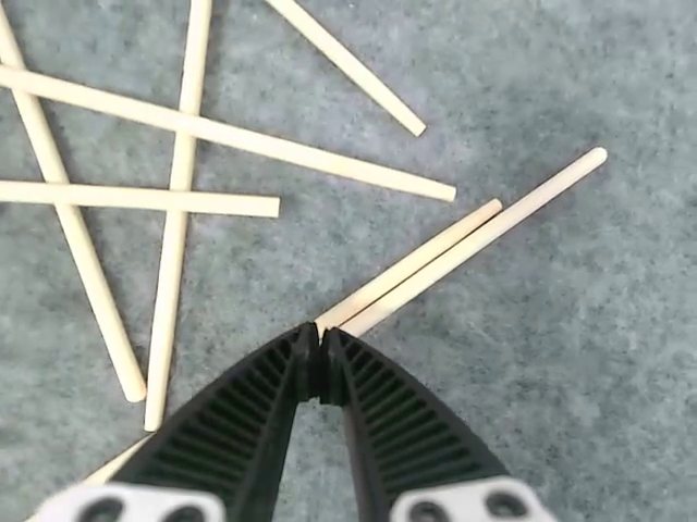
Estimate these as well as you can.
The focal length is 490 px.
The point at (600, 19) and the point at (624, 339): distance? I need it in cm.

11.1 centimeters

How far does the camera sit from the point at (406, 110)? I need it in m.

0.157 meters

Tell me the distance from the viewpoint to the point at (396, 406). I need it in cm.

9.8 centimeters

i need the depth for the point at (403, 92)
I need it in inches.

6.3 inches

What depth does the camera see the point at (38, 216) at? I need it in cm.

14.2 centimeters

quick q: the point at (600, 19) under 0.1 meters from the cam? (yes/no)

no

